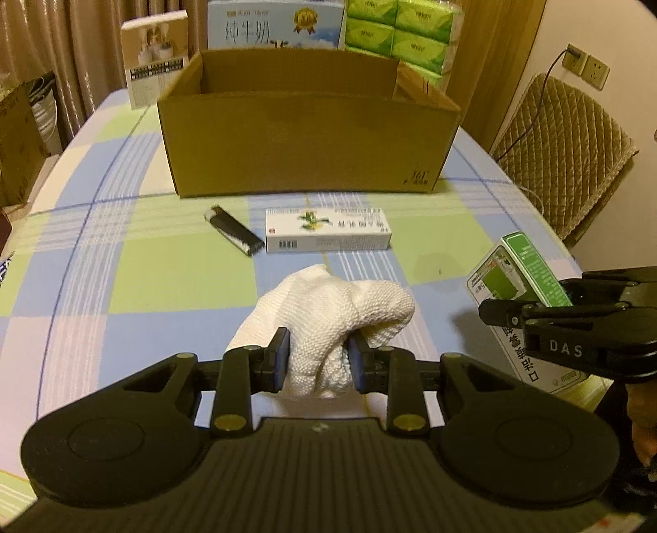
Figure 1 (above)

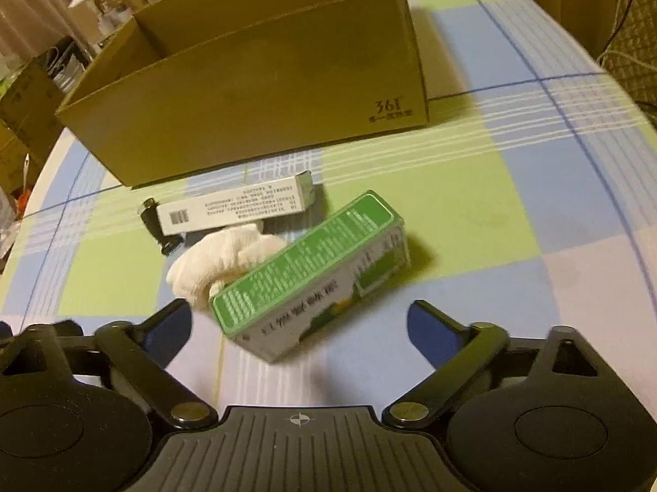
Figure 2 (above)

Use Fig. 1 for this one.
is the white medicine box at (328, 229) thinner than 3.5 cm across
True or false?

False.

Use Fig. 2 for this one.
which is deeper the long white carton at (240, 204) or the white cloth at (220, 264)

The long white carton.

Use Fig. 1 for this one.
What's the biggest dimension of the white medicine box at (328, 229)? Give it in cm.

12.5 cm.

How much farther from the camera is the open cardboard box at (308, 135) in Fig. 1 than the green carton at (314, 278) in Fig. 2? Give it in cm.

11.0 cm.

